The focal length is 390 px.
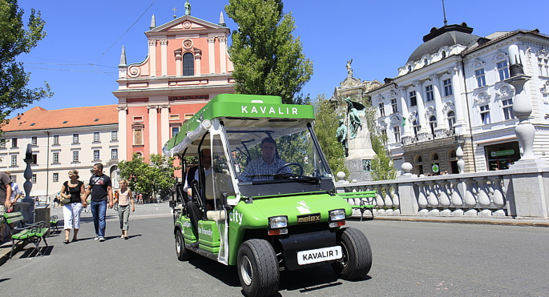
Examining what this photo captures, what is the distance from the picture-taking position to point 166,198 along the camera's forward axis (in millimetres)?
43750

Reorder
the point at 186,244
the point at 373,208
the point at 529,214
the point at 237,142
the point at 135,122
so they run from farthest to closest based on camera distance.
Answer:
the point at 135,122 > the point at 373,208 > the point at 529,214 > the point at 186,244 > the point at 237,142

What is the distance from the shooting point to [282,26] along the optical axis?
23031 millimetres

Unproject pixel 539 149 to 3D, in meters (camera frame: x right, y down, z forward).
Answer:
(23.69, 0.12, 34.84)

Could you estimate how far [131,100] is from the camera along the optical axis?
47.2 m

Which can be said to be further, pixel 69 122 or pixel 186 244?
pixel 69 122

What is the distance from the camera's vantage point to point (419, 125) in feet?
154

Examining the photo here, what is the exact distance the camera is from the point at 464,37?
44.3 meters

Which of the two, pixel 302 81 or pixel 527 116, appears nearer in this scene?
pixel 527 116

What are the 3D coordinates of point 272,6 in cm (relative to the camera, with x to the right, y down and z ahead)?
(-9, -832, 2288)

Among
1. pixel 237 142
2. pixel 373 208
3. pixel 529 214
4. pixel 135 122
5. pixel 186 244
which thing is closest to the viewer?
pixel 237 142

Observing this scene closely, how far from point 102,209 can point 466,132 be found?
1538 inches

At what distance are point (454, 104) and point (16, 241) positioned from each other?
138 ft

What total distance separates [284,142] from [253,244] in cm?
172

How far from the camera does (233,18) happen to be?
23281 mm

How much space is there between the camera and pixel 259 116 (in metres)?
5.07

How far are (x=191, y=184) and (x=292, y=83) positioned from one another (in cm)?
1726

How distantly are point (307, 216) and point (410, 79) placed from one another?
47.6m

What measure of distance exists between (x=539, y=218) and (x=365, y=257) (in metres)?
6.31

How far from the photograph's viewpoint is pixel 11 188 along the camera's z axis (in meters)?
8.98

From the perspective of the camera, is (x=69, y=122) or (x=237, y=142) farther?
(x=69, y=122)

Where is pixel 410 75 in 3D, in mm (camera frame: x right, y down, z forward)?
(16555, -8912, 47344)

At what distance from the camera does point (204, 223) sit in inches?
216
